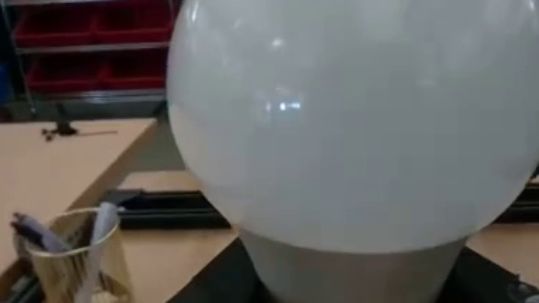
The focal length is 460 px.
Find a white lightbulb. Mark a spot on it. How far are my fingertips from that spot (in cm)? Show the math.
Where the fingertips would meet: pixel (344, 245), depth: about 11.0 cm
White lightbulb: pixel (362, 75), depth: about 5.0 cm
Forward = object depth - fingertip depth = 5.0 - 11.0 = -6.0 cm
Right of the fingertips: about -0.3 cm
Down from the fingertips: about -2.9 cm
Straight-line distance = sqrt(forward^2 + right^2 + down^2) = sqrt((-6.0)^2 + (-0.3)^2 + (-2.9)^2) = 6.7 cm
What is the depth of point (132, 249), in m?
0.567
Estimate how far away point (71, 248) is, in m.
0.432
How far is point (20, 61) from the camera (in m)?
3.356
